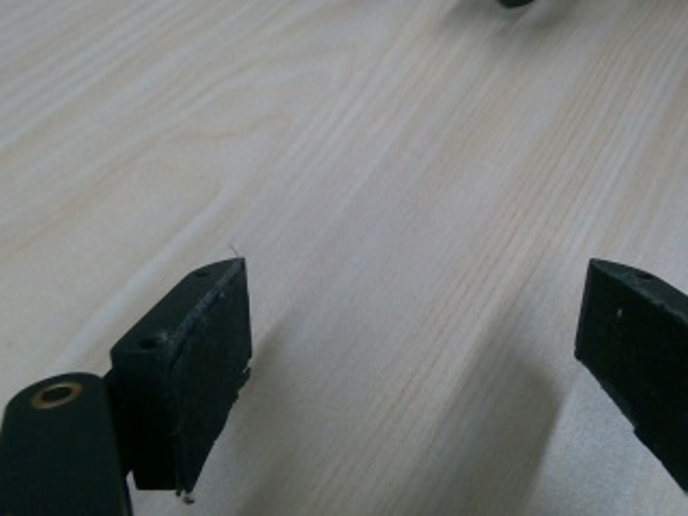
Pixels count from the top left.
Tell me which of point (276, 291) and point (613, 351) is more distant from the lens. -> point (276, 291)
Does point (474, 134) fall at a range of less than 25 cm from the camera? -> yep
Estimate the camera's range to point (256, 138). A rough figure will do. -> about 14 cm
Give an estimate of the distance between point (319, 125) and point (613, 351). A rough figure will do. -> about 10 cm
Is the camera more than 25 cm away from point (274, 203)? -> nope
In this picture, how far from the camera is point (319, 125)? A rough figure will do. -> about 14 cm
